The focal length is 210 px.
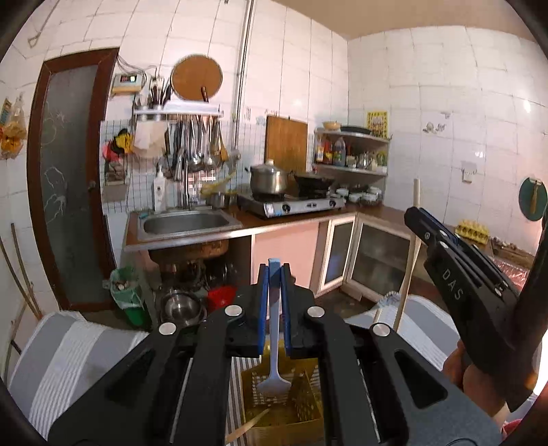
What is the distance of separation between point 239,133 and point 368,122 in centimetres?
138.1

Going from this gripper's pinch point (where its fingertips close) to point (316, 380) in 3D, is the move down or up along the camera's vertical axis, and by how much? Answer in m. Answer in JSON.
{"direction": "down", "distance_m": 0.169}

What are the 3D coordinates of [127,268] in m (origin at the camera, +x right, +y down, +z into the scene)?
(-0.959, 0.325, 1.123)

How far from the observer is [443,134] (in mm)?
1286

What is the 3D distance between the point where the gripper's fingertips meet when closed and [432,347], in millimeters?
455

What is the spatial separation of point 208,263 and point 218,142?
0.816 m

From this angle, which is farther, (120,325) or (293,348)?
(120,325)

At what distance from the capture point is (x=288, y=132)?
1684 mm

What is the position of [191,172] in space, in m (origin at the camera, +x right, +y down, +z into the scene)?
(-0.517, -0.293, 1.245)

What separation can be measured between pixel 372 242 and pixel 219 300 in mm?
1175

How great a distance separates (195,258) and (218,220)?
245 millimetres

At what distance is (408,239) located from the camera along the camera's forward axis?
4.039ft

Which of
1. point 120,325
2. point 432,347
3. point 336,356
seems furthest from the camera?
point 120,325

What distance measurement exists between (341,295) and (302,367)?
5.457ft

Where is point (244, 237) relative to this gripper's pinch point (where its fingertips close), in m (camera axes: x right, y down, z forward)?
(-0.158, 0.064, 0.988)

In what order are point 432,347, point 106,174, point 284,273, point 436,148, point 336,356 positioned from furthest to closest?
point 436,148 → point 106,174 → point 432,347 → point 284,273 → point 336,356

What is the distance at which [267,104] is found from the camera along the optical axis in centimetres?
152.0

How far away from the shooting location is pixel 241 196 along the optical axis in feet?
4.448

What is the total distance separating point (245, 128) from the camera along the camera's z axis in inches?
57.90

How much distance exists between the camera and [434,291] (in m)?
1.082

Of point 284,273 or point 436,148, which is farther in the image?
point 436,148

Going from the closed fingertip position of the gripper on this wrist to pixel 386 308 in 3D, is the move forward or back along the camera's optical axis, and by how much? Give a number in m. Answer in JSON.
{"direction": "forward", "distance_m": 0.328}

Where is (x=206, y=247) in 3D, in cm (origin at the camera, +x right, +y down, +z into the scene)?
(-33.0, 14.2, 100.3)

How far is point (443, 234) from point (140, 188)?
4.723 feet

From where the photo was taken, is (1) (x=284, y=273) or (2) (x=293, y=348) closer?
(2) (x=293, y=348)

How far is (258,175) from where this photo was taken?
1269mm

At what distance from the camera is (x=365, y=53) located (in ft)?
5.560
